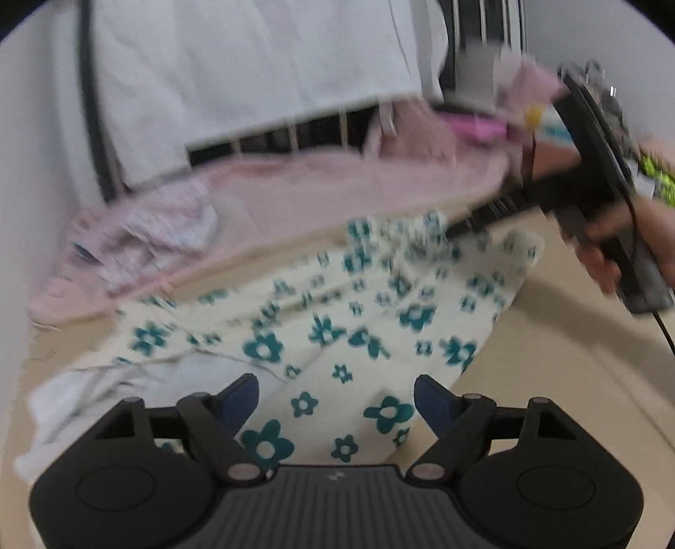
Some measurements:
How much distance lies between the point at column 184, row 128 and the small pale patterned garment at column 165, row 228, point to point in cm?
27.6
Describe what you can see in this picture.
A white cloth garment with teal flowers is spread on a light brown surface in front of your open black gripper, with a hand holding another black gripper device on the right and pink and white fabrics in the background.
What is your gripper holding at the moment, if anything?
Nothing; its jaws are open.
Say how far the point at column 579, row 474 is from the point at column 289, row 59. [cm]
67.8
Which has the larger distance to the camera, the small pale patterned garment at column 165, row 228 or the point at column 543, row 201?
small pale patterned garment at column 165, row 228
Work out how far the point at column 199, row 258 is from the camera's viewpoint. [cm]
33.6
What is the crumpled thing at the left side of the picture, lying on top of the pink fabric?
It is a crumpled pale cloth with a small pattern.
